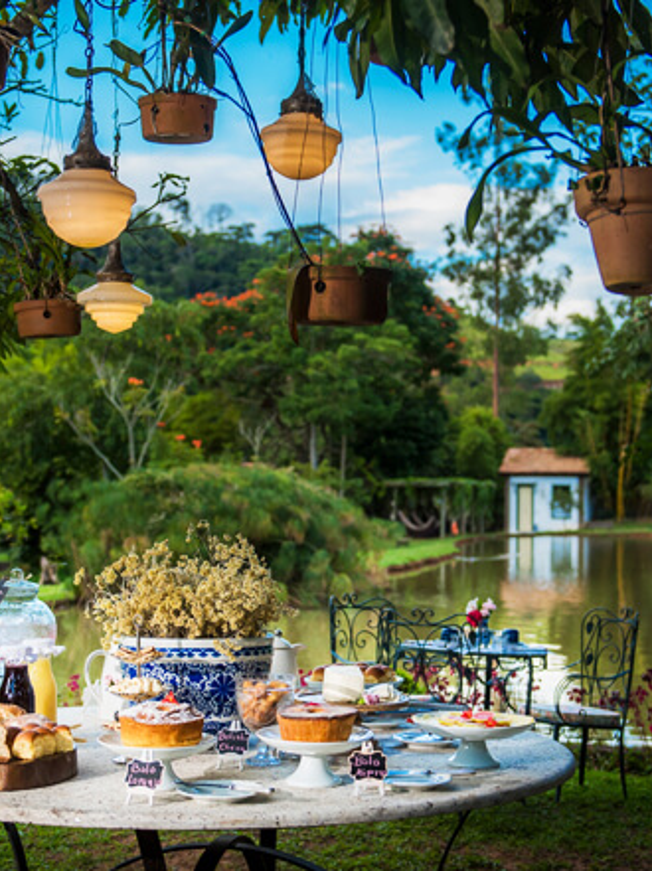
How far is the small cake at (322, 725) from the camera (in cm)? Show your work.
Endpoints: (277, 719), (356, 719)
Real size ≈ 16.4 cm
Apparent size = 356 − 277 = 79 px
Focal length ≈ 1120 px
Depth = focal length × real size / apparent size = 1120 × 16.4 / 79 = 232.5 cm
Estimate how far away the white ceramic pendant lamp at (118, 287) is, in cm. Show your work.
Endpoints: (108, 248), (152, 301)
Real size ≈ 23.5 cm
Apparent size = √((152 − 108)² + (301 − 248)²) = 69 px
Depth = focal length × real size / apparent size = 1120 × 23.5 / 69 = 381.4 cm
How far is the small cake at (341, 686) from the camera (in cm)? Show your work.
Endpoints: (322, 684), (364, 684)
Real size ≈ 11.5 cm
Apparent size = 364 − 322 = 42 px
Depth = focal length × real size / apparent size = 1120 × 11.5 / 42 = 306.7 cm
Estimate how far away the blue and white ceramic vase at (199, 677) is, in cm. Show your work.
Endpoints: (141, 673), (270, 673)
Real size ≈ 30.4 cm
Apparent size = 270 − 141 = 129 px
Depth = focal length × real size / apparent size = 1120 × 30.4 / 129 = 263.9 cm
